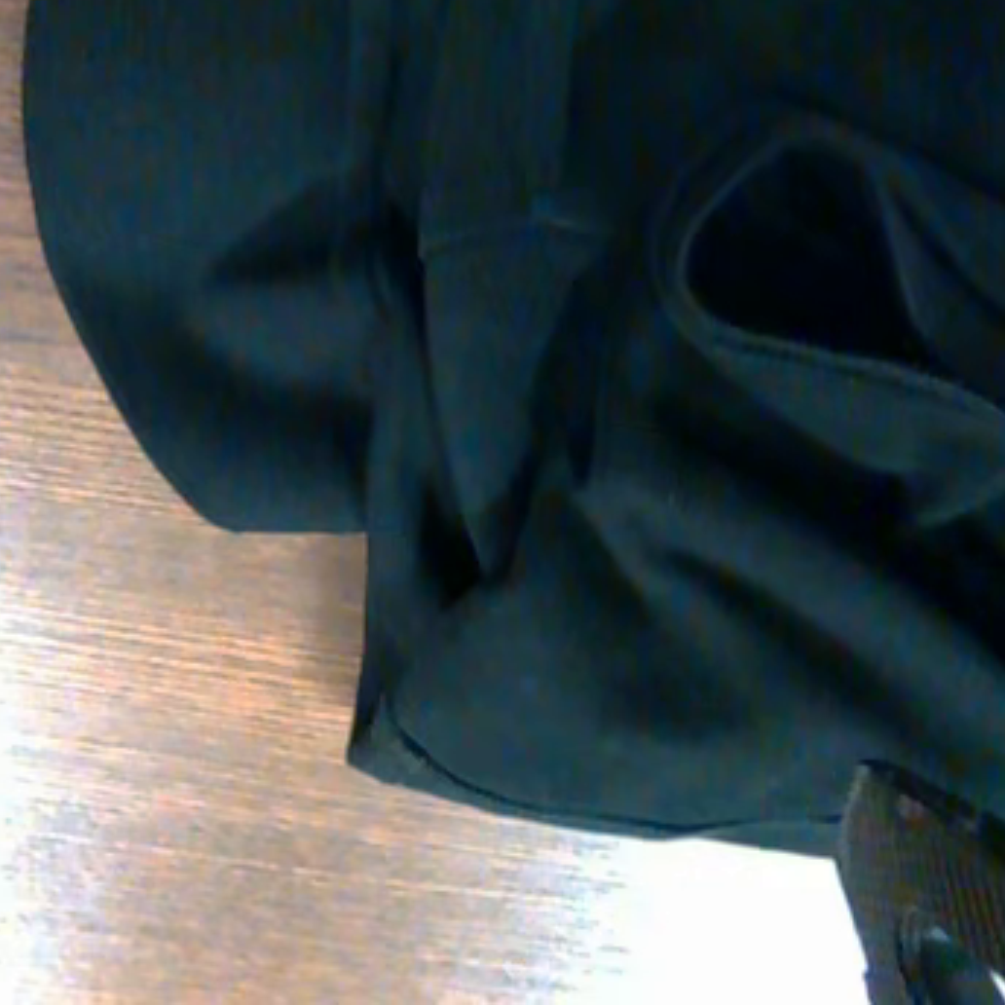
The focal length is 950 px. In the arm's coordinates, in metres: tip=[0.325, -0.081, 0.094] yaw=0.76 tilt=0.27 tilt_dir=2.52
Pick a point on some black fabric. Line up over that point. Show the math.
Black fabric: at (725, 287)
Where the gripper would land: (407, 576)
Gap right in the picture ≈ 0.049 m
Gap up in the picture ≈ 0.053 m
Picture right, in the arm's axes = (cos(yaw), sin(yaw)) = (cos(0.76), sin(0.76)) = (0.725, 0.689)
Picture up, in the arm's axes = (-sin(yaw), cos(yaw)) = (-0.689, 0.725)
Move = gap right × picture right + gap up × picture up = 0.049 × (0.725, 0.689) + 0.053 × (-0.689, 0.725) = (-0.001, 0.072) m
Target = tip + move = (0.325, -0.081) + (-0.001, 0.072) = (0.324, -0.009) m
Length of the move = √((-0.001)² + 0.072²) = 0.072 m
Lined up already (within 0.02 m)? 0.072 ≥ 0.02, so no
